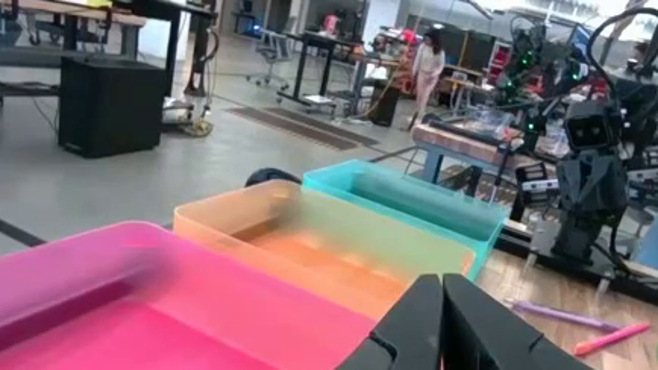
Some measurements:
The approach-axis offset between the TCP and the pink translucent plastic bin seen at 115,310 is 23.8cm.
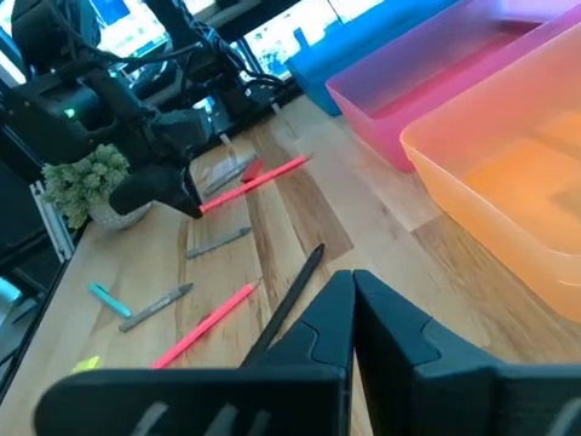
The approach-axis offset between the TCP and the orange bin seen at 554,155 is 21.7cm.
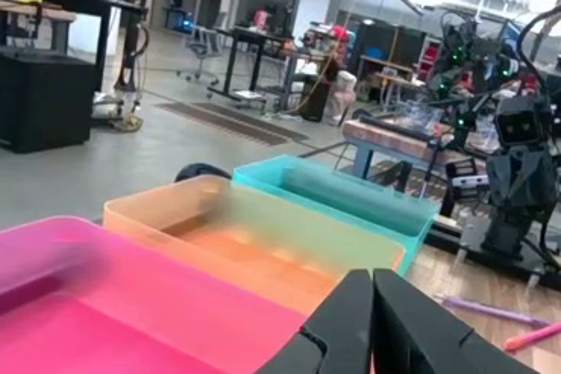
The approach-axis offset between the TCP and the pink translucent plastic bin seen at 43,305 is 23.7cm.
